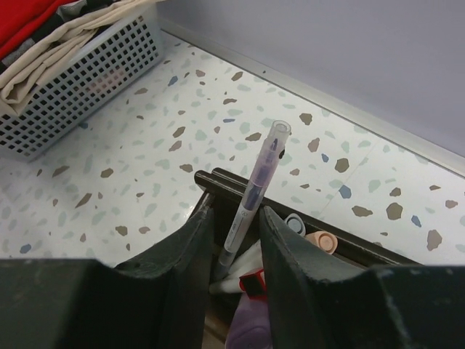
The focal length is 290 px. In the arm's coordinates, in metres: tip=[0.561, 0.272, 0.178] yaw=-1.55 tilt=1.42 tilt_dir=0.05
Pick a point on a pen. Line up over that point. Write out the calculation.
Pen: pixel (265, 166)
Going straight down, the gripper lands at: (238, 219)
Offset right in the image ~ 0.019 m
Offset up in the image ~ 0.011 m
Image right, in the arm's axes = (cos(yaw), sin(yaw)) = (cos(-1.55), sin(-1.55)) = (0.021, -1.000)
Image up, in the arm's axes = (-sin(yaw), cos(yaw)) = (1.000, 0.021)
Move = offset right * image right + offset up * image up = 0.019 * (0.021, -1.000) + 0.011 * (1.000, 0.021) = (0.011, -0.019) m
New position = tip + move = (0.561, 0.272) + (0.011, -0.019) = (0.572, 0.253) m
Length of the move = sqrt(0.011**2 + (-0.019)**2) = 0.022 m
Lined up to begin with (within 0.02 m)? 0.022 >= 0.02, so no
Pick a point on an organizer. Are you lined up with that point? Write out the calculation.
Organizer: pixel (128, 49)
Going straight down, the gripper lands at: (238, 219)
Offset right in the image ~ -0.173 m
Offset up in the image ~ 0.301 m
Image right, in the arm's axes = (cos(yaw), sin(yaw)) = (cos(-1.55), sin(-1.55)) = (0.021, -1.000)
Image up, in the arm's axes = (-sin(yaw), cos(yaw)) = (1.000, 0.021)
Move = offset right * image right + offset up * image up = -0.173 * (0.021, -1.000) + 0.301 * (1.000, 0.021) = (0.297, 0.179) m
New position = tip + move = (0.561, 0.272) + (0.297, 0.179) = (0.858, 0.451) m
Length of the move = sqrt(0.297**2 + 0.179**2) = 0.347 m
Lined up (within 0.02 m)? 0.347 >= 0.02, so no
